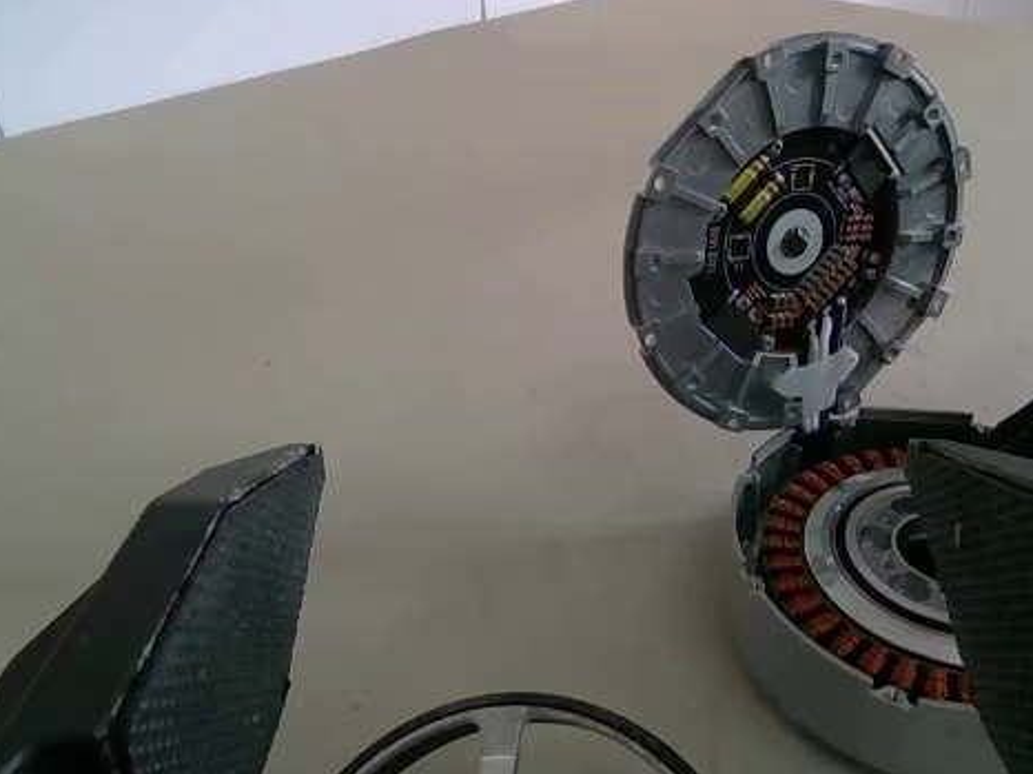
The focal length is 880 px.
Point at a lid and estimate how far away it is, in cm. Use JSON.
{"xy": [796, 211], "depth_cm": 17.5}
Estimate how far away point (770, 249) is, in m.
0.179
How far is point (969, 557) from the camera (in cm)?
9.1
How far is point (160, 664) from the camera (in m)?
0.062
